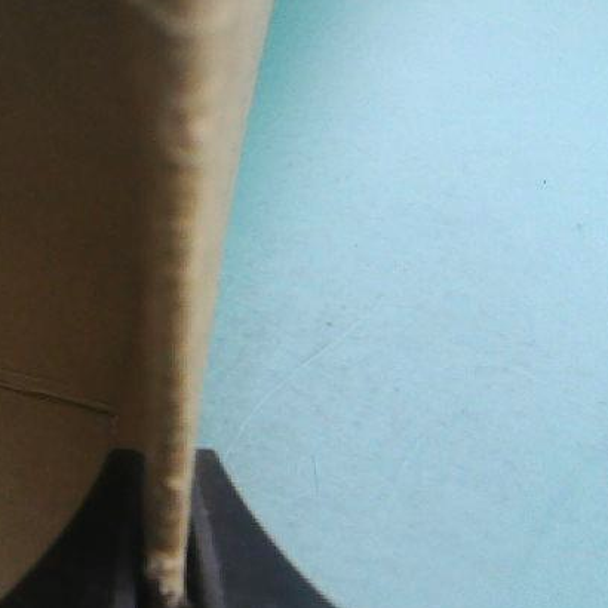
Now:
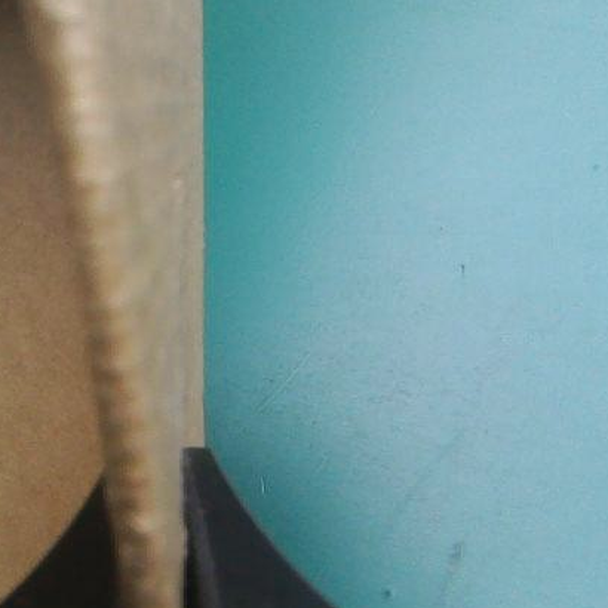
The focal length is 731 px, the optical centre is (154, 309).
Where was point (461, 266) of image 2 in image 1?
[577, 212]
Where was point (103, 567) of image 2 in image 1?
on the gripper
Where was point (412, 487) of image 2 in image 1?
[550, 488]
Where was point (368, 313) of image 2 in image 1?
[459, 247]
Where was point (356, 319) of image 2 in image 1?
[443, 251]
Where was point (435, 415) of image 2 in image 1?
[570, 390]
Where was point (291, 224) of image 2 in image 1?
[345, 128]
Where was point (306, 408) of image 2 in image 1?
[374, 357]
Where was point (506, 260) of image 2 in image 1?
out of view
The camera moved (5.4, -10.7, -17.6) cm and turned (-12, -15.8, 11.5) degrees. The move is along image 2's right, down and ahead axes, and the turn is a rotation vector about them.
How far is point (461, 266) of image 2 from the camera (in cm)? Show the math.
In image 1: (577, 212)
Lens distortion: small
Corrected for the turn = (577, 212) rotated by (12, 15.8, -11.5) degrees = (898, -134)
Shift in x = 898 - 461 = 437 px
Pixels from centre = 898 - 154 = 744 px
Depth = (focal length * move right - pixels from centre * move ahead) / shift = (731 * 5.4 - 744 * (-17.6)) / 437 = (3947.4 - (-13094.4)) / 437 = 17041.8 / 437 = 39.0 cm
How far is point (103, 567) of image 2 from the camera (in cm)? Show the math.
In image 1: it moves with the camera, so can't triangulate
Depth: about 8.3 cm
